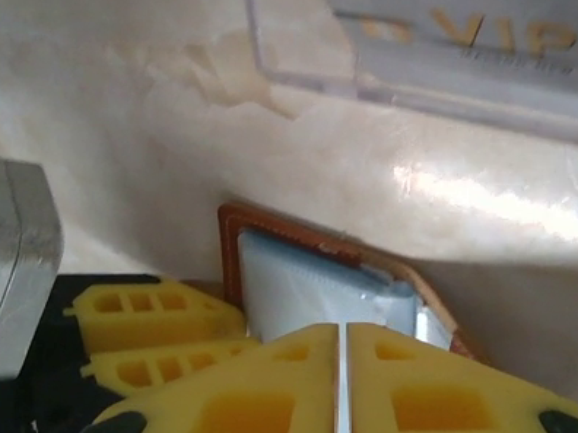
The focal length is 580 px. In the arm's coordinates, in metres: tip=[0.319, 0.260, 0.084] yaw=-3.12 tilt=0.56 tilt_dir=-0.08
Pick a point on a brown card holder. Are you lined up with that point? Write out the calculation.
Brown card holder: pixel (238, 217)
Going straight down, the gripper lands at: (490, 174)
Offset right in the image ≈ -0.086 m
Offset up in the image ≈ -0.038 m
Image right, in the arm's axes = (cos(yaw), sin(yaw)) = (cos(-3.12), sin(-3.12)) = (-1.000, -0.022)
Image up, in the arm's axes = (-sin(yaw), cos(yaw)) = (0.022, -1.000)
Move = offset right × image right + offset up × image up = -0.086 × (-1.000, -0.022) + (-0.038) × (0.022, -1.000) = (0.085, 0.040) m
Target = tip + move = (0.319, 0.260) + (0.085, 0.040) = (0.404, 0.300) m
Distance to move = √(0.085² + 0.040²) = 0.094 m
Lined up (within 0.02 m)? 0.094 ≥ 0.02, so no
